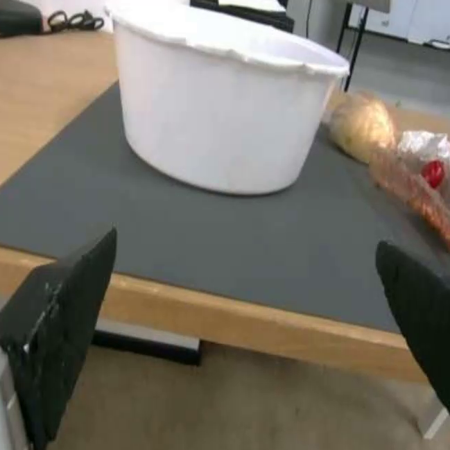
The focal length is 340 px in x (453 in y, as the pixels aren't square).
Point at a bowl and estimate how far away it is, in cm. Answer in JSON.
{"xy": [226, 104], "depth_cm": 25.9}
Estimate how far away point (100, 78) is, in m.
0.496
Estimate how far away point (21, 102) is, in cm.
37.9
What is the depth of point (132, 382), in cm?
111.6
